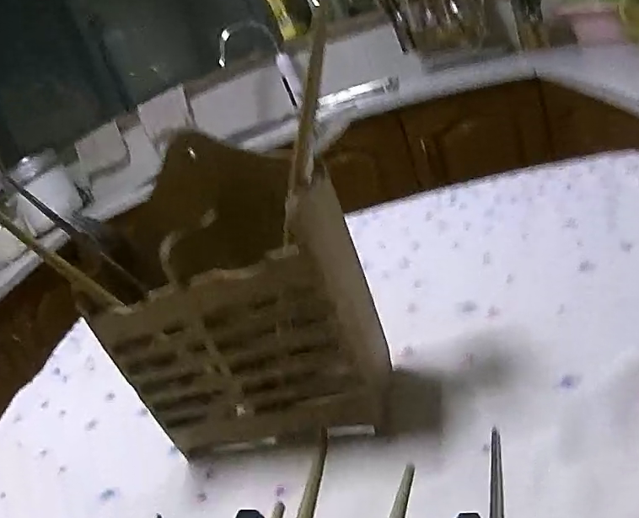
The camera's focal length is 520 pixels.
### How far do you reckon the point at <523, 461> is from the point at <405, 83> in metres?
1.36 metres

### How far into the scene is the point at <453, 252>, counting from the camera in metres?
0.44 metres

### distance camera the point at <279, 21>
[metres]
1.69 metres

